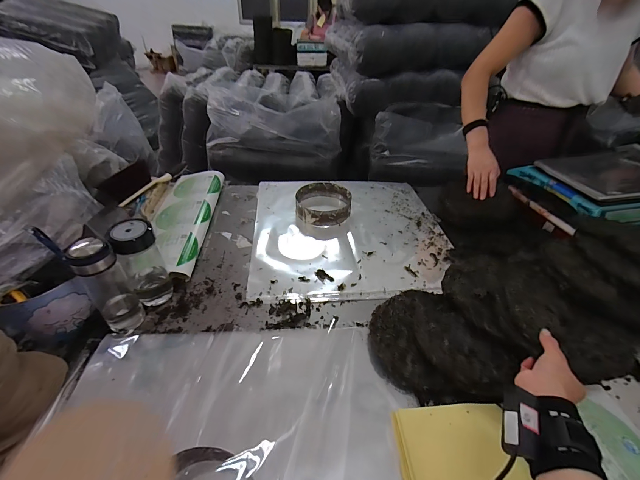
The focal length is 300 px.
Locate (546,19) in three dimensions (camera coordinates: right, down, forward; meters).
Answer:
(0.607, -0.591, 0.796)

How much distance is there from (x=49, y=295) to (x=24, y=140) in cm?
42.5

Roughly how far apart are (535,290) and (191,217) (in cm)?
81.3

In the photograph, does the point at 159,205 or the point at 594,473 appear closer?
the point at 594,473

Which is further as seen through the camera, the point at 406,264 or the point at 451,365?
the point at 406,264

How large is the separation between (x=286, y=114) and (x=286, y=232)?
2.591 ft

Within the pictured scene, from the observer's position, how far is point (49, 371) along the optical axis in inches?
19.07

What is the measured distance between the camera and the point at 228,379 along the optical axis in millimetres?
521

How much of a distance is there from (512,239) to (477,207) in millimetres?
131

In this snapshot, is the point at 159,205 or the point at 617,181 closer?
the point at 159,205

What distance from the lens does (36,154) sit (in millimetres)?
721

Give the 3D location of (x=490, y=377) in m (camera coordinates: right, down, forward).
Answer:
(0.279, 0.226, 0.487)

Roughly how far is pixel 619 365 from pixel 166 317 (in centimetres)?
80.6

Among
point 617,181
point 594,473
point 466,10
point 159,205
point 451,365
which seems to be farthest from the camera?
point 466,10

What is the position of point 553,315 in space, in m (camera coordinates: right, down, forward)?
(0.392, 0.127, 0.497)

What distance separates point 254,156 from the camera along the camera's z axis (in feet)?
5.150

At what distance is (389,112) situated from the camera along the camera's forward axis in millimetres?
1509

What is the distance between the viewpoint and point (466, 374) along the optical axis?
0.489 m

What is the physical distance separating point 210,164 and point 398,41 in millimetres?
1116

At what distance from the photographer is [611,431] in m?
0.431

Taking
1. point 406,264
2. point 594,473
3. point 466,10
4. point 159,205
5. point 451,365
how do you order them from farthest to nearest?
point 466,10
point 159,205
point 406,264
point 451,365
point 594,473

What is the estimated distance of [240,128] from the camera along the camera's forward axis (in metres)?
1.503

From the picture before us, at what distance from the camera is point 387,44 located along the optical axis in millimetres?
1312
